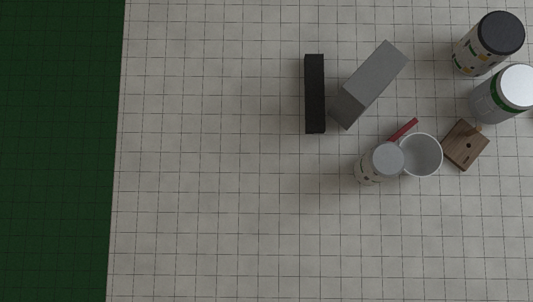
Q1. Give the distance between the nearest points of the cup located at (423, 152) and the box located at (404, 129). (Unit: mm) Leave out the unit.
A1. 7

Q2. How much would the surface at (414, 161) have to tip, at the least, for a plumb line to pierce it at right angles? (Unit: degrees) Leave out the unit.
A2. 0

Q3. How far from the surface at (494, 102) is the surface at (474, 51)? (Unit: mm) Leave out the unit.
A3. 88

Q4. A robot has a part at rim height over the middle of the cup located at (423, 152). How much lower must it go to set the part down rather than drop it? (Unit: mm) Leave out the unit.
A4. 48

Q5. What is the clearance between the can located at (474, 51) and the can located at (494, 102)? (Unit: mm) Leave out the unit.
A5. 14

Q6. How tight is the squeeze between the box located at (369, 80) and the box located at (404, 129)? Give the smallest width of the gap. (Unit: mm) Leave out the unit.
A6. 58

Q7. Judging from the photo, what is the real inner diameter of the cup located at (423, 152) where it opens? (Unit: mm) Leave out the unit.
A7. 69

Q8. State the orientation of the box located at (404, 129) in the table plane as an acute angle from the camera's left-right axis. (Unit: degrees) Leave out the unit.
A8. 39

